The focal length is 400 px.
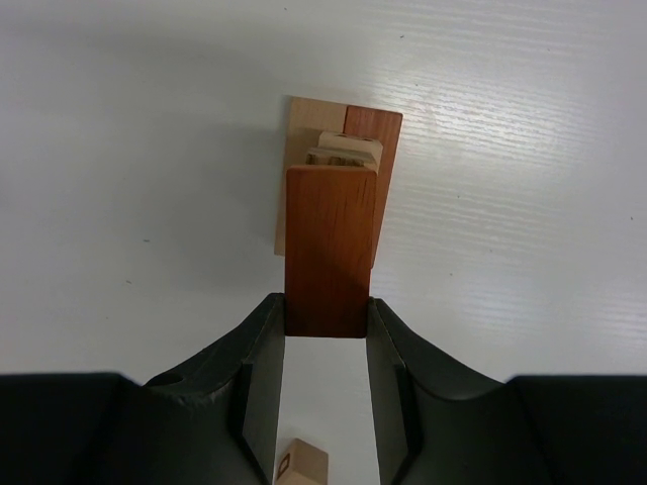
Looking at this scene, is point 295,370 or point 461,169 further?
point 295,370

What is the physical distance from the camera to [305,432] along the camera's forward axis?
299mm

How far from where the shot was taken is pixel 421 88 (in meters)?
0.215

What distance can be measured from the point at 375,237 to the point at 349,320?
0.098 metres

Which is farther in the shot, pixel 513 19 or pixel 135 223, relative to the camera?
pixel 135 223

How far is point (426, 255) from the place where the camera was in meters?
0.248

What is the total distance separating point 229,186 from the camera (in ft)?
0.776

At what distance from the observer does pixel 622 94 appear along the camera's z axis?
0.213m

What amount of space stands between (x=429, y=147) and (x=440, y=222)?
46 mm

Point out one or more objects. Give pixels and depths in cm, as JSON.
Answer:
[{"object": "reddish-brown bar", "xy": [329, 241], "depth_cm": 13.4}]

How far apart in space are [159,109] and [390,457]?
0.214 metres

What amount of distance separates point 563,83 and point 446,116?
64 mm

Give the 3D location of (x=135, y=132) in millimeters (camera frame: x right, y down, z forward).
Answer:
(-112, -66, 227)

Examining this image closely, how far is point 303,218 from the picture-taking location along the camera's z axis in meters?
0.131

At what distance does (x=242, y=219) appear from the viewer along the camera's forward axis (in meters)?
0.243

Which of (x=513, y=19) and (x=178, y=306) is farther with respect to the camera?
(x=178, y=306)

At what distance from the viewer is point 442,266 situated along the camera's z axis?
9.85 inches

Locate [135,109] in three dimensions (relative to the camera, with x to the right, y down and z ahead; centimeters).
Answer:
(-11.0, -7.8, 22.3)
